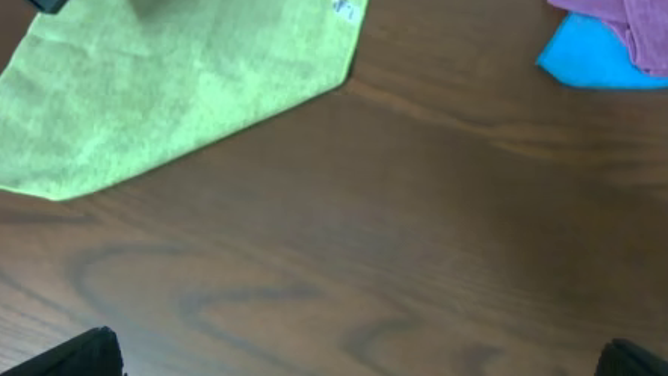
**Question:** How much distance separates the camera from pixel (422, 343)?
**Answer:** 0.396 m.

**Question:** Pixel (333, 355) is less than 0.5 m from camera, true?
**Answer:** Yes.

